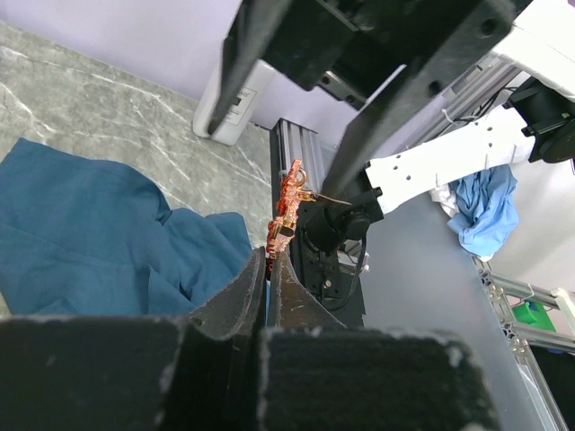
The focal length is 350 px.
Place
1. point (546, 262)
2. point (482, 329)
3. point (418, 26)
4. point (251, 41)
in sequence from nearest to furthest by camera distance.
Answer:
point (251, 41), point (418, 26), point (482, 329), point (546, 262)

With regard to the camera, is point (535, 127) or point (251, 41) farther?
point (535, 127)

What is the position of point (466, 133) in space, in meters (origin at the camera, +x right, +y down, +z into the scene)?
(0.223, -0.104, 0.432)

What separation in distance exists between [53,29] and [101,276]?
1.466ft

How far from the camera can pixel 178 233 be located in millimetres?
425

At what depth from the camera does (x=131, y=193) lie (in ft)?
1.436

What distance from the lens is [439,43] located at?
0.165m

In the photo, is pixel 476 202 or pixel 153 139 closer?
pixel 153 139

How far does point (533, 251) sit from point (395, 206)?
1292 millimetres

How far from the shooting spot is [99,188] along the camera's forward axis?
1.386 feet

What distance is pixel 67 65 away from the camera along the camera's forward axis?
0.521 meters

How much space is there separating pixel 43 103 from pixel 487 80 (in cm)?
73.7

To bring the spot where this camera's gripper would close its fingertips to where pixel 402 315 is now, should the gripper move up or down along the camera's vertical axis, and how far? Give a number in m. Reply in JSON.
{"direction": "down", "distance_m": 0.146}

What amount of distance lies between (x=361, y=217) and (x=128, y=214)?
0.292 m

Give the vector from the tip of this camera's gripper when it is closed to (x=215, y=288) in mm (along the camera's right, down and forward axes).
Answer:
(-80, 68, 275)

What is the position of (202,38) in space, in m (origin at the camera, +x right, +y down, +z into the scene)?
(-0.141, -0.304, 0.590)

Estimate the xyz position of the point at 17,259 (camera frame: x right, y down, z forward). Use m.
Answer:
(-0.261, 0.040, 0.337)

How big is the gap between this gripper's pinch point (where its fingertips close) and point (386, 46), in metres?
0.133

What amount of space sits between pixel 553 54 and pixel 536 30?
0.140ft

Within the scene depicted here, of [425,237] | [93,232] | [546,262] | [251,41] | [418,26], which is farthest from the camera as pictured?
[546,262]

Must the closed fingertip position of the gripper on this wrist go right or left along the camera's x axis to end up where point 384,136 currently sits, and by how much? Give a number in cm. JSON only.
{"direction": "right", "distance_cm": 5.5}

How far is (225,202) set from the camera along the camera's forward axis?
1.737 ft

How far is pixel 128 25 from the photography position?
564 millimetres

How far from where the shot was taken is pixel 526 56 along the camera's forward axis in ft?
1.000

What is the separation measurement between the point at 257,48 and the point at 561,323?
1.034 meters

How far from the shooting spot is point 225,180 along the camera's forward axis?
55.7cm

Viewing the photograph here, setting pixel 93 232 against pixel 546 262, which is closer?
pixel 93 232
